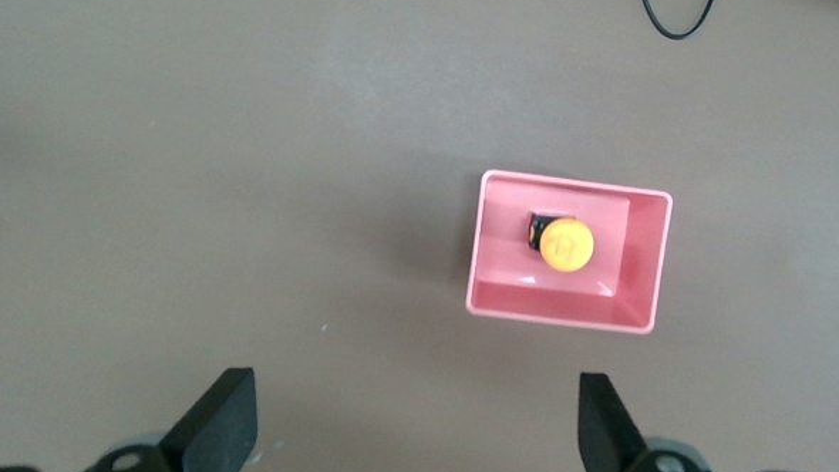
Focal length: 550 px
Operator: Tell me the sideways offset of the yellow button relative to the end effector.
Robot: My estimate is 3.6 inches right.
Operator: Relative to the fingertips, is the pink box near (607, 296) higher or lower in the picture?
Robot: In the picture, the pink box near (607, 296) appears higher than the fingertips.
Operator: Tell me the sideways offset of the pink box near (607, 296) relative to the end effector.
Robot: My estimate is 5.7 inches right.
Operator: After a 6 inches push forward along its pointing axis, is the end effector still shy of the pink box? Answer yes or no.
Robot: yes
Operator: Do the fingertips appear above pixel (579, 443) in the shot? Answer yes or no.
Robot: Yes.
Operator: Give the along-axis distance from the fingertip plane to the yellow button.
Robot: Still 9.1 inches.
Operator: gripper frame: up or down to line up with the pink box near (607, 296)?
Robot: It's down in the gripper's frame.
